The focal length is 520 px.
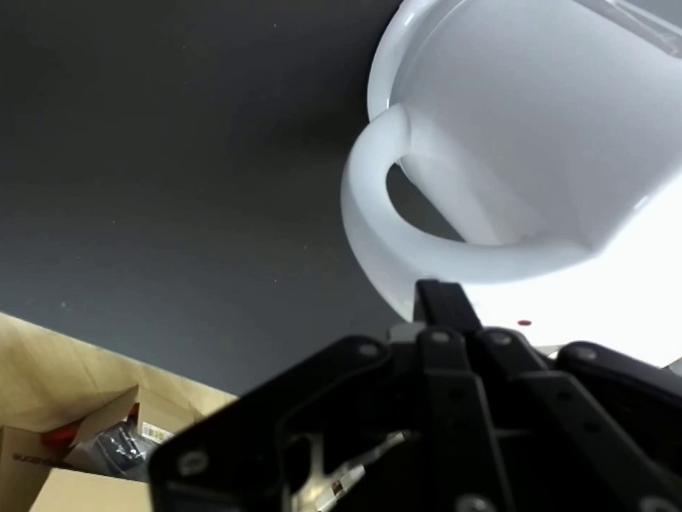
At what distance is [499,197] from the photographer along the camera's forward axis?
0.683 feet

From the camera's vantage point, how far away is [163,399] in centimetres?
157.5

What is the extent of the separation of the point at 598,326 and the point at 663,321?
0.04 meters

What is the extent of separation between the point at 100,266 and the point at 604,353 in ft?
0.93

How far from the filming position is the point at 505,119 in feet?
0.67

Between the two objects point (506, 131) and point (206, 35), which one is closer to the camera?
point (506, 131)

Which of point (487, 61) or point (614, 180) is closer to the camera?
point (614, 180)

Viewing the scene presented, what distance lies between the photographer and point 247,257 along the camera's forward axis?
34.7 cm

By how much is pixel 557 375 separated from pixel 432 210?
0.927ft

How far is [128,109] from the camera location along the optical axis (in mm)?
258

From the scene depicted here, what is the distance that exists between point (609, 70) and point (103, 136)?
0.23 m

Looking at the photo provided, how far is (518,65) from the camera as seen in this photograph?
206 mm

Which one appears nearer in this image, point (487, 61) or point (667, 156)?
point (667, 156)

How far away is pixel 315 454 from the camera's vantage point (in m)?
0.10

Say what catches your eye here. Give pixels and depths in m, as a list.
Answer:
- kettle [529, 120]: 0.196 m

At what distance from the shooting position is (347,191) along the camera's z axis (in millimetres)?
220

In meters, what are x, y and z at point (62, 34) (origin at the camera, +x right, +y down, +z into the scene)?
(-0.120, -0.096, 0.227)

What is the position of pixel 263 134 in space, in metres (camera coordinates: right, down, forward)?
(-0.043, -0.067, 0.291)
